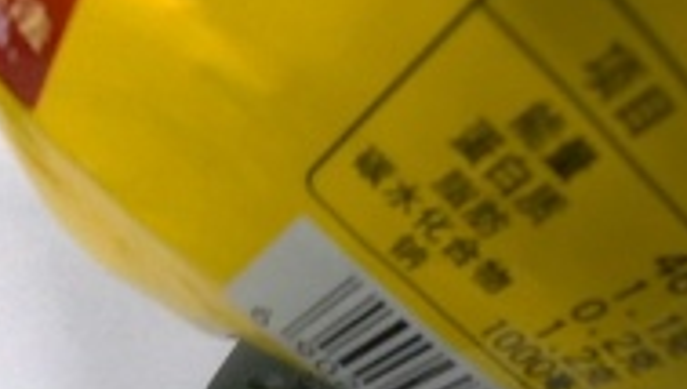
From the camera's point of view, which is nearer: the point at (x=5, y=383) or the point at (x=12, y=212)? The point at (x=5, y=383).
In this picture, how far from the camera is the point at (x=132, y=307)? No need to be exact. 0.20 m.
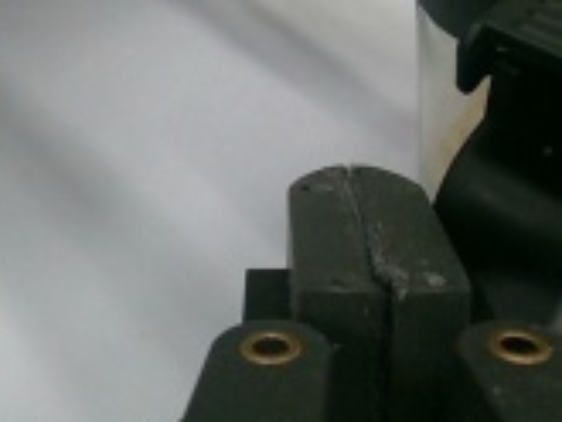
From the camera's point of view, which is nearer: the point at (x=263, y=56) or the point at (x=219, y=403)? The point at (x=219, y=403).
In this picture, how far from the camera is the point at (x=45, y=379)? No need to be exact. 0.16 m.
